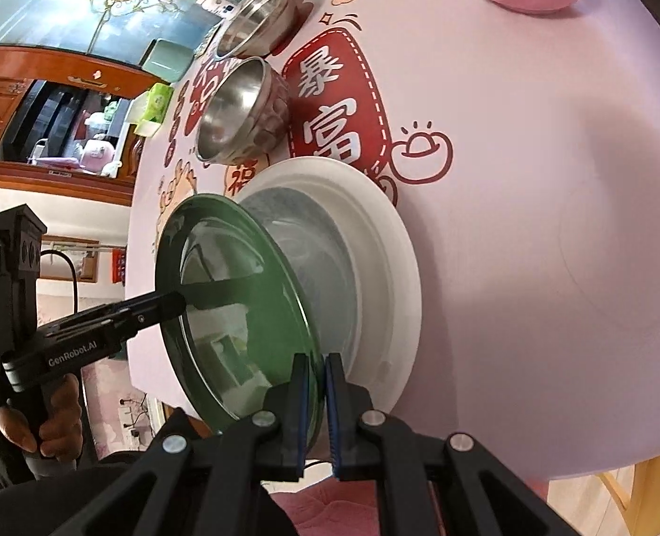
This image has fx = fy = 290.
Given 9.3 inches, is the point at (192, 146) nearer the camera than that? Write 1 for yes and 0 for no. Answer: 0
Which is closer: the point at (499, 417), the point at (85, 229)? Answer: point at (499, 417)
I'd like the distance from the camera to the point at (201, 350). (Unit: inches) Just the number. Answer: 8.1
How far does the point at (118, 376) lie from the point of view of this shot in inches? Just the number. Answer: 54.2
If I'm looking through this camera, how far away is the point at (129, 246) in inches? Just the number. Answer: 24.2
distance camera the point at (106, 232)
(Unit: inches) Just the number. Answer: 56.9
